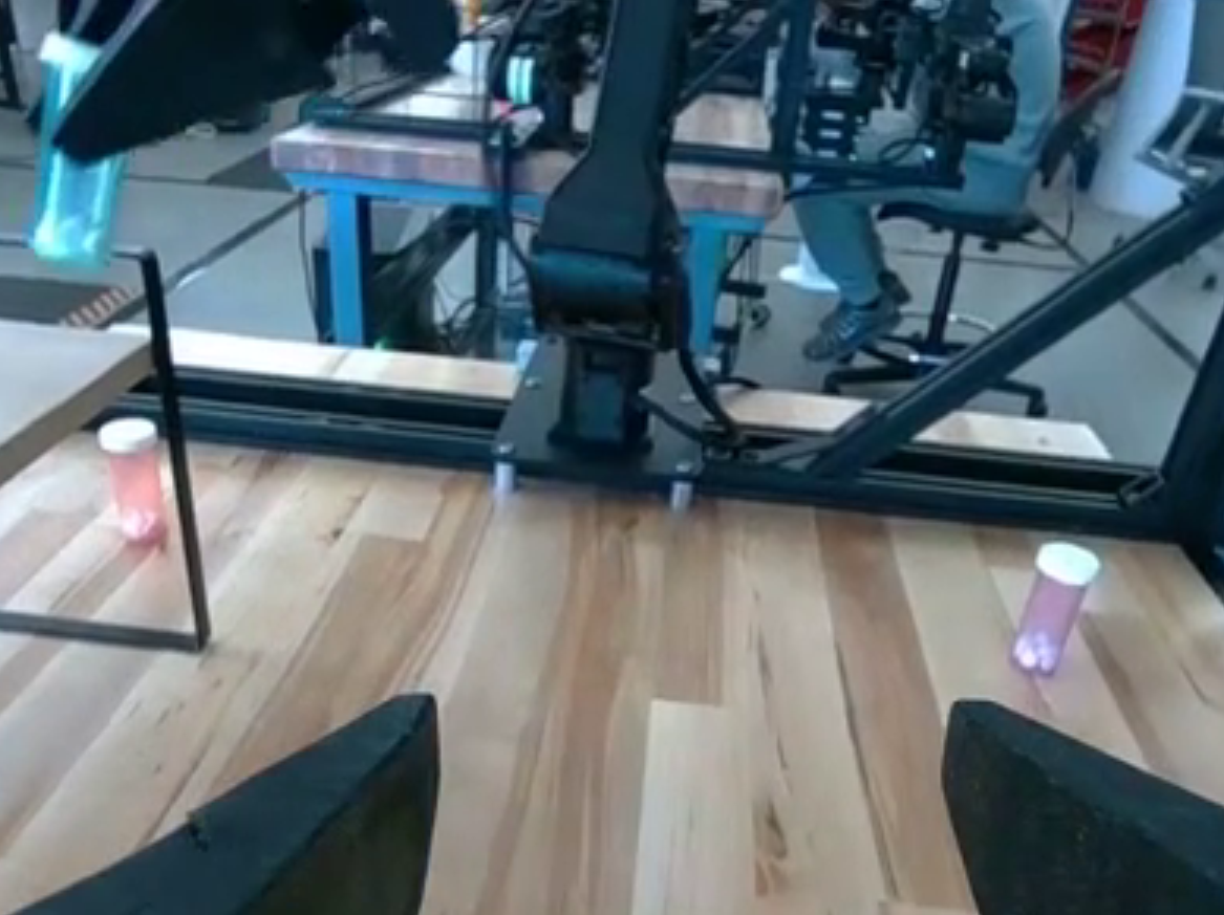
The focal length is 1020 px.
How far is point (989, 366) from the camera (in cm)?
57.2
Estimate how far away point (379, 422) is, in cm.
64.7
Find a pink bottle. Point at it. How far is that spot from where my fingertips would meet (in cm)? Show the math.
Where the fingertips would meet: pixel (714, 749), depth ≈ 11.0 cm
Pink bottle: pixel (127, 438), depth ≈ 51.6 cm
Forward = object depth − fingertip depth = 51.6 − 11.0 = 40.6 cm
Right of the fingertips ≈ -26.0 cm
Down from the fingertips ≈ -8.7 cm
Straight-line distance = √(forward² + right² + down²) = √(40.6² + (-26.0)² + (-8.7)²) = 49.0 cm
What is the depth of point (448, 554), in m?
0.548
